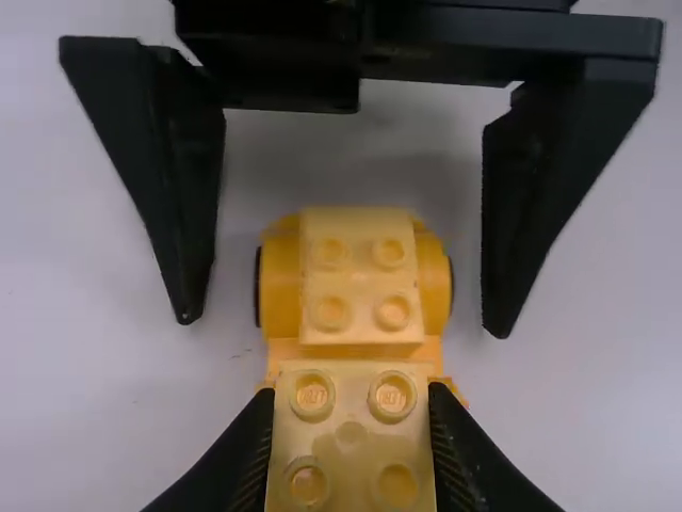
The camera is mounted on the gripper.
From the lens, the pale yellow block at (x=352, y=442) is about 9 cm away.
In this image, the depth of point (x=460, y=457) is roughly 6 cm.
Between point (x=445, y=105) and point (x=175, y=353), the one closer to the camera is point (x=175, y=353).
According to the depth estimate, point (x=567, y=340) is 15 cm from the camera.
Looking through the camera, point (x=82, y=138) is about 17 cm away.
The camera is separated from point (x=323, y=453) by 9 cm.
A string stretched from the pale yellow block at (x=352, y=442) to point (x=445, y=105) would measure 16 cm.
